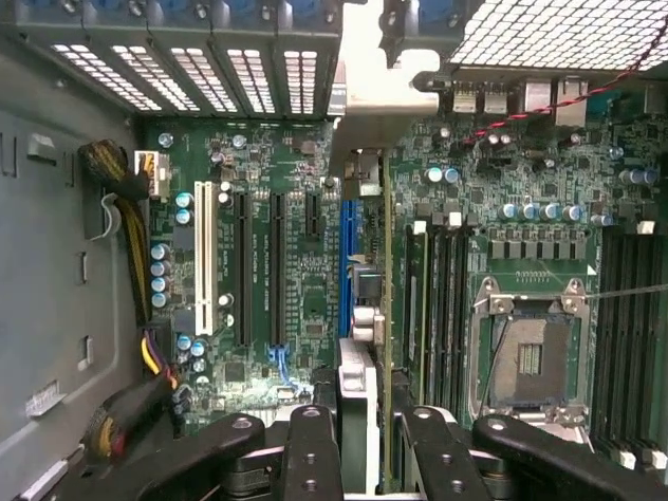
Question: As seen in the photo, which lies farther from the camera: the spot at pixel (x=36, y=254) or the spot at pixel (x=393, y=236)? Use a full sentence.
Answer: Looking at the spot at pixel (x=36, y=254) and the spot at pixel (x=393, y=236), the one further back is the spot at pixel (x=393, y=236).

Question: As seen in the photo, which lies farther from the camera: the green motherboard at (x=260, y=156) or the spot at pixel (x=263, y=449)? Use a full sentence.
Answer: Looking at the green motherboard at (x=260, y=156) and the spot at pixel (x=263, y=449), the one further back is the green motherboard at (x=260, y=156).

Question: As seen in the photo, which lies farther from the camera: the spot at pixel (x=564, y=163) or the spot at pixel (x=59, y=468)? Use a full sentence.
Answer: Looking at the spot at pixel (x=564, y=163) and the spot at pixel (x=59, y=468), the one further back is the spot at pixel (x=564, y=163).

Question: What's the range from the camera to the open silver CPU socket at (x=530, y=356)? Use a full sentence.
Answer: The open silver CPU socket at (x=530, y=356) lies at roughly 25.9 centimetres from the camera.

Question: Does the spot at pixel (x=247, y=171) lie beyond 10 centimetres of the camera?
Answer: Yes

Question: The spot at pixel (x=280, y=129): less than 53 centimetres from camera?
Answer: Yes

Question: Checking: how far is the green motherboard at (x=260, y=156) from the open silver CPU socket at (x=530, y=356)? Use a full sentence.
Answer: The green motherboard at (x=260, y=156) and the open silver CPU socket at (x=530, y=356) sit about 20.6 centimetres from each other.

